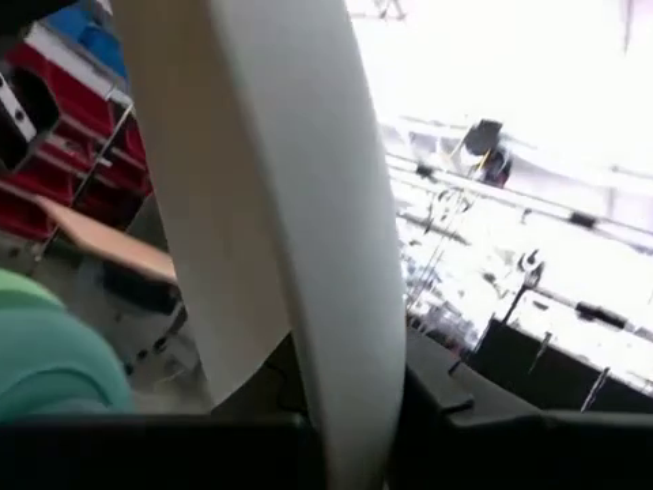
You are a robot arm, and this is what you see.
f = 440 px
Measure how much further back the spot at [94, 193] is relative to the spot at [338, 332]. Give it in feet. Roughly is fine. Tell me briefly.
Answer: 12 feet more distance.
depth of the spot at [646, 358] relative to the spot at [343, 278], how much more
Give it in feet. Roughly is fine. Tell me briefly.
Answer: Looks like 9 feet.
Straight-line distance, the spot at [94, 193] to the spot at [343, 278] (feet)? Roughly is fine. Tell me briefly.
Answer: Best guess: 14 feet.
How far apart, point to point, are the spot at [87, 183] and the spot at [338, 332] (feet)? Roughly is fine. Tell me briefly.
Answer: Best guess: 14 feet.
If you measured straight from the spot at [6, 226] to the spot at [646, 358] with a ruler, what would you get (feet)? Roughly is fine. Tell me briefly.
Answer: 14 feet or so.
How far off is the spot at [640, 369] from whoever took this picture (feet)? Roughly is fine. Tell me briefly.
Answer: About 9 feet.
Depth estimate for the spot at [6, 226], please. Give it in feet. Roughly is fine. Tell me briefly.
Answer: Depth: 10 feet.
